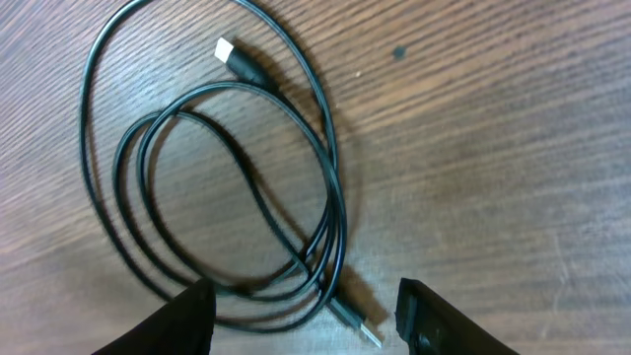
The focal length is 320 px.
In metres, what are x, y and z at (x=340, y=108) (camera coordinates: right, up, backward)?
(0.011, 0.025, -0.118)

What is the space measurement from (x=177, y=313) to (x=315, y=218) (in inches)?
2.90

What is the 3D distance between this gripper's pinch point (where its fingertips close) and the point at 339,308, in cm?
5.3

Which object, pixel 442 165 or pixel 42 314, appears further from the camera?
pixel 42 314

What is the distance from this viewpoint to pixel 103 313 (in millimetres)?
202

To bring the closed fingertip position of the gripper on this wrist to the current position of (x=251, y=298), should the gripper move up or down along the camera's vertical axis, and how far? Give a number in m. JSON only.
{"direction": "down", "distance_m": 0.025}

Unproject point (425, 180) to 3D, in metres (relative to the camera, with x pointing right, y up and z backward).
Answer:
(0.041, -0.002, -0.117)

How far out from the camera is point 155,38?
134mm

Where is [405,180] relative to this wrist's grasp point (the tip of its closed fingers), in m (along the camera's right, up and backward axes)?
(0.035, 0.033, -0.024)

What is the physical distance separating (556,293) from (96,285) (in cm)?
23.7

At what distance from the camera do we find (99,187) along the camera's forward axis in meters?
0.170

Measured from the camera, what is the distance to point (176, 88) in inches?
5.40

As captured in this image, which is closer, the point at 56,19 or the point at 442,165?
the point at 442,165

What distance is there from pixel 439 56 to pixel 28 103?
0.663ft

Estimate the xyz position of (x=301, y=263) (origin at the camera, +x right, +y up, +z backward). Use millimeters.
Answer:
(-5, -38, -140)

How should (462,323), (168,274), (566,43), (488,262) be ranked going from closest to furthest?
1. (462,323)
2. (566,43)
3. (488,262)
4. (168,274)

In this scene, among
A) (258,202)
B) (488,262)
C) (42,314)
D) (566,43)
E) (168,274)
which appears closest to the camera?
(566,43)

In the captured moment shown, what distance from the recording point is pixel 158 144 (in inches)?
5.87

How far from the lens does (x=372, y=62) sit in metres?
0.110

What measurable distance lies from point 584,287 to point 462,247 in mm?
41

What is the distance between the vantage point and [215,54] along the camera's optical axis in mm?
127

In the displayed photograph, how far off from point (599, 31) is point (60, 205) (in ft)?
0.830

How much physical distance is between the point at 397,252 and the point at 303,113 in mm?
67

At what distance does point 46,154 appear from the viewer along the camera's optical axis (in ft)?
0.574

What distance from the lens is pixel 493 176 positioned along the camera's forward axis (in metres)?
0.109

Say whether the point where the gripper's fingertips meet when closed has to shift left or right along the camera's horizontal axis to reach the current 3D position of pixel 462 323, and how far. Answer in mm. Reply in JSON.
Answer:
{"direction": "right", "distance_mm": 31}

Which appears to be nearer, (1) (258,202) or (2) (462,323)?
(2) (462,323)
